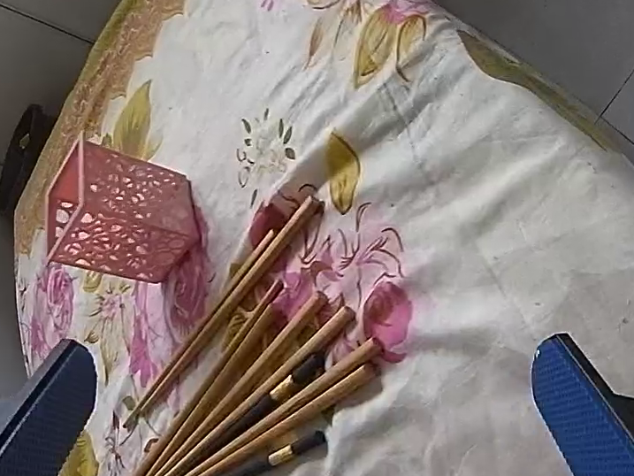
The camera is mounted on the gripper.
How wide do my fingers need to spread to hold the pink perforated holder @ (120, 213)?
about 93 millimetres
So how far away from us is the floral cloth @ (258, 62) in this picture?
about 418 millimetres
